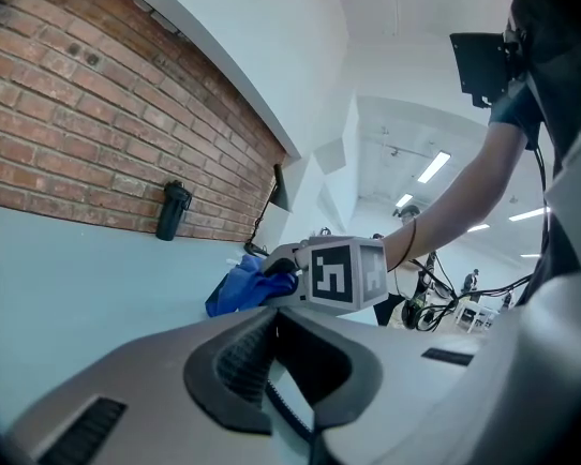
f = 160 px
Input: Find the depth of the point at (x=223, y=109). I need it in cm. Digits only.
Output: 54
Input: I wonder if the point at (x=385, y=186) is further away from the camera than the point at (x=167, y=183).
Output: yep
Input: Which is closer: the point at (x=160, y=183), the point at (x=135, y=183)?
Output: point at (x=135, y=183)
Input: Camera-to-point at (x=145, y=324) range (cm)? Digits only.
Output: 17
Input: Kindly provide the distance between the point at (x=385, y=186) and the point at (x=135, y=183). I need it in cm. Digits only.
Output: 616
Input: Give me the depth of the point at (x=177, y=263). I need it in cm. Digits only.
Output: 39
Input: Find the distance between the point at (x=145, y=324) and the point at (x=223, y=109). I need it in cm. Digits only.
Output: 76
